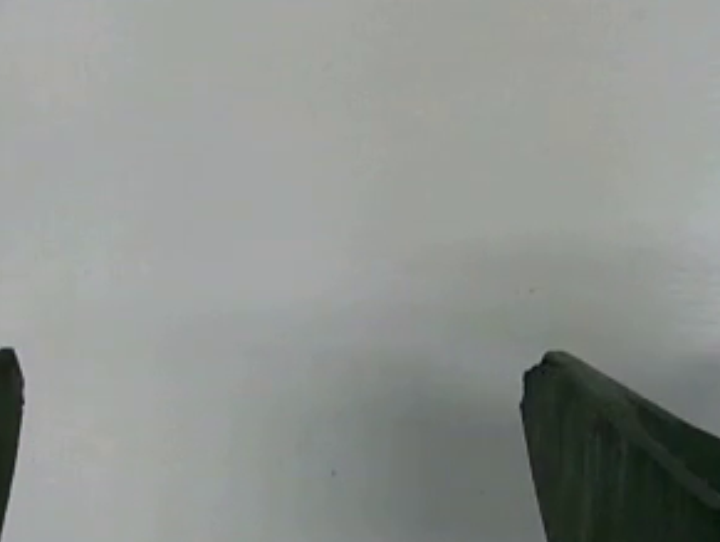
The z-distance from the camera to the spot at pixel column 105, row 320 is 12.4 inches.
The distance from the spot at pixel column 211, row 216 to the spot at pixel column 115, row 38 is 3.0 inches.
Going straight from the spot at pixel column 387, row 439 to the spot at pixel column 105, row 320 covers 4.2 inches.
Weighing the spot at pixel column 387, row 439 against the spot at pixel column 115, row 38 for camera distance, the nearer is the spot at pixel column 387, row 439.
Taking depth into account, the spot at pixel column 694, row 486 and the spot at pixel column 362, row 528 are 7.3 inches apart.
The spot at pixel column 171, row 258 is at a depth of 12.0 inches.
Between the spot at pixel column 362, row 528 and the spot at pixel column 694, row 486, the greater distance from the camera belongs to the spot at pixel column 362, row 528.
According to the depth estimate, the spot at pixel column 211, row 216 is 11.8 inches from the camera.
